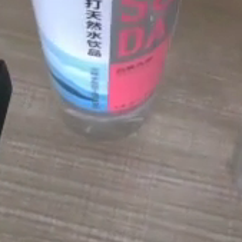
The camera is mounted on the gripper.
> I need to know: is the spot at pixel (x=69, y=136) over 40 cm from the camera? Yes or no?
No.
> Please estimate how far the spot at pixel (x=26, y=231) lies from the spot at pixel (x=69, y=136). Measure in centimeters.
5.6
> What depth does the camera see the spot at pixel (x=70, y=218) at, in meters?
0.256
